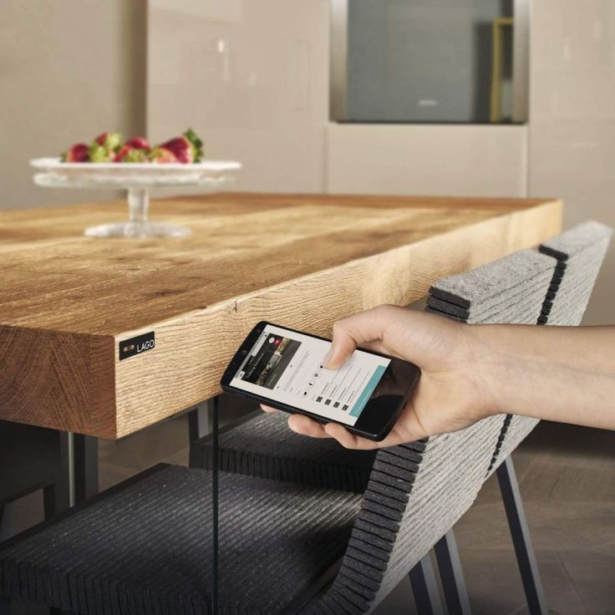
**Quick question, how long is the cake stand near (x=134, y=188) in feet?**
About 0.8 ft.

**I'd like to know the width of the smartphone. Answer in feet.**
About 0.2 ft.

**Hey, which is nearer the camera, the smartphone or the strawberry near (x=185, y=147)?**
The smartphone.

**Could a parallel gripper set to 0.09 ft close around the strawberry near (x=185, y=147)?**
Nope.

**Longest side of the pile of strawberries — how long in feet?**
About 0.6 ft.

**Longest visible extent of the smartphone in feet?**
About 0.5 ft.

